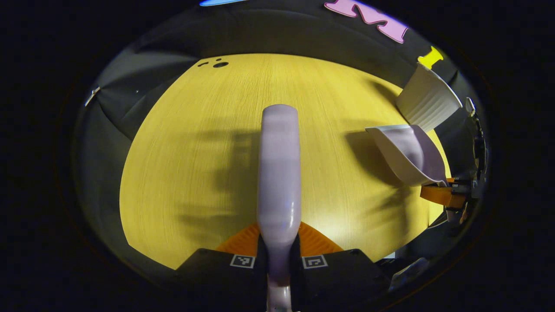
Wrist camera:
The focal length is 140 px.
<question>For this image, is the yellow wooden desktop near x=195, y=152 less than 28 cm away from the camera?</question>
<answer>yes</answer>
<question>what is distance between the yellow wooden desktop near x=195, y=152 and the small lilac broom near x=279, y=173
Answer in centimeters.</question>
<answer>15.5 cm</answer>
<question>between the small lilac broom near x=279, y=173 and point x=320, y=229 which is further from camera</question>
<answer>point x=320, y=229</answer>
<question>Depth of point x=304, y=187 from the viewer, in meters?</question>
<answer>0.180 m</answer>
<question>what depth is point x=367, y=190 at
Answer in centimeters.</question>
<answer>18.3 cm</answer>
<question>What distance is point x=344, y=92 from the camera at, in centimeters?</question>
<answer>28.7 cm</answer>
